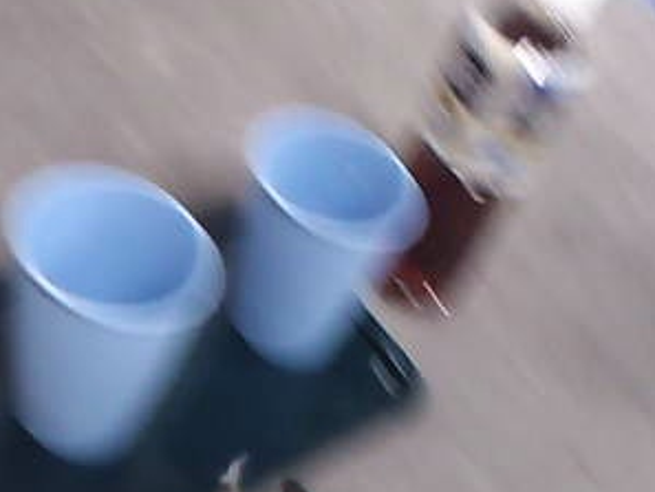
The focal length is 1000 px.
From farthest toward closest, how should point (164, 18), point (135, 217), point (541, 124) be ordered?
point (164, 18), point (541, 124), point (135, 217)

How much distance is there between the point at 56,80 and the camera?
64.6 centimetres

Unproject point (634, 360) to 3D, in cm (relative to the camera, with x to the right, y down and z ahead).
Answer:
(19.3, 7.3, 64.8)

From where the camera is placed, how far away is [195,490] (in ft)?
1.522

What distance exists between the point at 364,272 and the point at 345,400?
83mm

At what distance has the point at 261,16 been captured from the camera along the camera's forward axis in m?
0.787

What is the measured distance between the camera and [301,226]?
18.11 inches

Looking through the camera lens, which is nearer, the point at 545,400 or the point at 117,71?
the point at 545,400

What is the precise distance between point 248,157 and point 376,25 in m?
0.235

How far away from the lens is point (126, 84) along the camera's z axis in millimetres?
669

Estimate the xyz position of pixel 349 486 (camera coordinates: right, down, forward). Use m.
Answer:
(0.011, 0.121, 0.500)

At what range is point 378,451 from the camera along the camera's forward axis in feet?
1.714

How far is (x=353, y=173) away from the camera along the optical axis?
1.717ft

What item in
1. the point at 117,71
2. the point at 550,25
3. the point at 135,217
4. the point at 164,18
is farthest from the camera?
the point at 164,18

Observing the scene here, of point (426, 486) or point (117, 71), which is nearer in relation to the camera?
point (426, 486)

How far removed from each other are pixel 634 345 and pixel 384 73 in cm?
28.2

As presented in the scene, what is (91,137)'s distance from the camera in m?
0.619

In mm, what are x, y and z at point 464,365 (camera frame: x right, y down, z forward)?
(80, 70, 591)

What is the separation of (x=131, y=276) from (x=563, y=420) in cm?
27.5

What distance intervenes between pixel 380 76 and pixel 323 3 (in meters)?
0.094

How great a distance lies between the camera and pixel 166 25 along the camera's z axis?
733mm

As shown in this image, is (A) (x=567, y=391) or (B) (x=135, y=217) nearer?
(B) (x=135, y=217)

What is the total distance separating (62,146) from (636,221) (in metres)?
0.423
